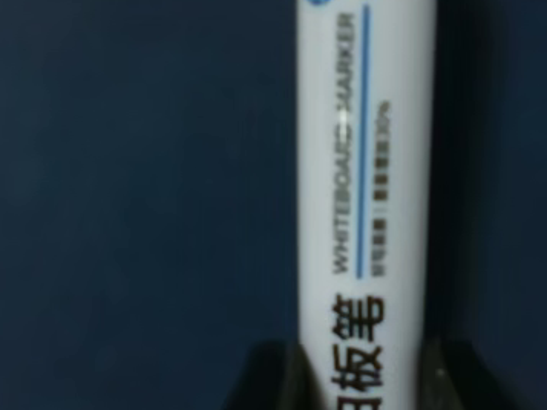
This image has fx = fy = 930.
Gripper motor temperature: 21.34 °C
Prompt: Give me the depth of the pen at (366, 110).
Response: 9.8 centimetres

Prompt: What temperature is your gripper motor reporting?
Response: 21.34 °C

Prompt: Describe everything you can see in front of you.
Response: A white whiteboard marker with a blue stripe and dark printed English and Chinese text is seen against a plain dark blue background. Dark, blurry shapes that look like gripper fingers are on either side of it at the bottom of the view.

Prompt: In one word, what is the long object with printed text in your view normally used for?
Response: Writing

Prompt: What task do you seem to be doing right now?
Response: I seem to be grasping a whiteboard marker.

